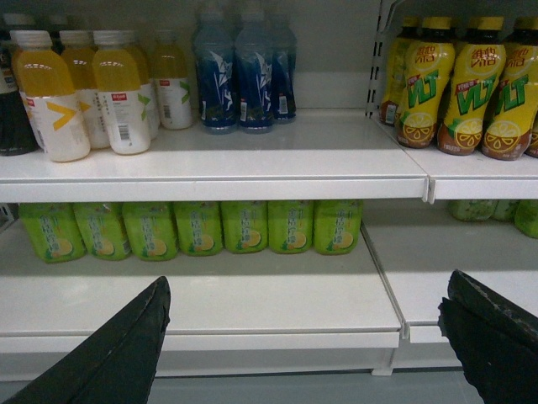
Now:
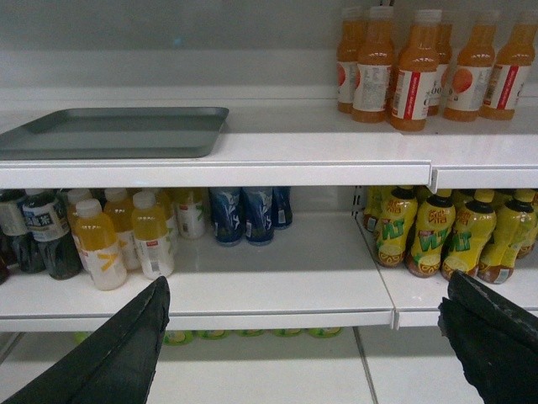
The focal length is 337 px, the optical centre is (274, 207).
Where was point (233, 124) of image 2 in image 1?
out of view
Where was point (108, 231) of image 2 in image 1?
[61, 77]
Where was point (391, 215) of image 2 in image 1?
[421, 69]
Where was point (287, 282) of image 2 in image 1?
[291, 157]
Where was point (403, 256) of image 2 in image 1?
[435, 130]
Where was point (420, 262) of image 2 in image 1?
[457, 130]
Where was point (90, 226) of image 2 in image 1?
[36, 65]
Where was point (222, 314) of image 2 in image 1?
[207, 180]
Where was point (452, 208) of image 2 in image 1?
[502, 47]
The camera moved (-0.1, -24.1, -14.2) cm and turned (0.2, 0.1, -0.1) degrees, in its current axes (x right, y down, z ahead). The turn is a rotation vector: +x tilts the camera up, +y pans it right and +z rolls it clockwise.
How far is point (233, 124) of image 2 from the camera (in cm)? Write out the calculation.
Same point in image 1: out of view, so can't triangulate
Depth ≈ 66.0 cm
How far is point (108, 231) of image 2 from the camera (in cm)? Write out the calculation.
Same point in image 1: (61, 77)
Lens distortion: small
Without the rotation = (61, 77) rotated by (-0.2, -0.1, 0.1) degrees = (61, 78)
Parallax in y = 78 - 231 = -153 px
Pixels from centre = 78 - 207 = -129 px
Depth = (focal length · move down - pixels from centre · move ahead) / parallax = (337 · (-24.1) - (-129) · (-14.2)) / (-153) = (-8121.7 - 1831.8) / (-153) = -9953.5 / (-153) = 65.1 cm
